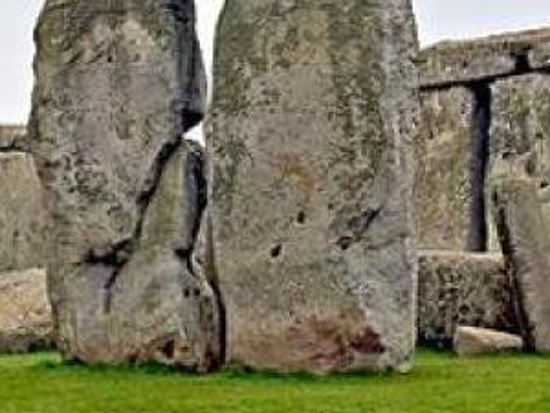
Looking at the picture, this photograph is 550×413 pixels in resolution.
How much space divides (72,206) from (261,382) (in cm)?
271

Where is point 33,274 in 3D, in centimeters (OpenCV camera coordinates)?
(-249, 70, 1875)

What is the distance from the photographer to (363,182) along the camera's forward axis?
46.8ft

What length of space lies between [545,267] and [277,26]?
11.6 feet

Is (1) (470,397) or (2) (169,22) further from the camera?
(2) (169,22)

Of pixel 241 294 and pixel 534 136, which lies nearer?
pixel 241 294

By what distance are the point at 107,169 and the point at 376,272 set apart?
2706mm

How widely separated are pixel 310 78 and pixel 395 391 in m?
2.92

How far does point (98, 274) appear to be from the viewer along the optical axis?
15674mm

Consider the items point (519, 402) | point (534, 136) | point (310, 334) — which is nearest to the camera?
point (519, 402)

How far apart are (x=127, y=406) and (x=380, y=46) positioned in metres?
3.74

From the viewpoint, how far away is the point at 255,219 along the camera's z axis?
1479 centimetres

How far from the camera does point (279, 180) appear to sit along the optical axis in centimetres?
1467

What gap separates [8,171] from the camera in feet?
97.7

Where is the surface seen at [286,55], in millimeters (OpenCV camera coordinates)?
(96, -1214, 14675)

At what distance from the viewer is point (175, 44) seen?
1557 cm

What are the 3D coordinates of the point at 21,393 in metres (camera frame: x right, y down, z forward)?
(-1.84, 1.35, 13.16)

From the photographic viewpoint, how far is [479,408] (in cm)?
1170

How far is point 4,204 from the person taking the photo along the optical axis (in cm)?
2963

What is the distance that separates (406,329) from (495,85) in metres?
10.8

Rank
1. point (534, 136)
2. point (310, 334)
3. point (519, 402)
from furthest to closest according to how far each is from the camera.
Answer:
point (534, 136)
point (310, 334)
point (519, 402)

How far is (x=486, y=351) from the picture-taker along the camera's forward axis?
52.9ft

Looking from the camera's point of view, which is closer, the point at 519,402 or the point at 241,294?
the point at 519,402
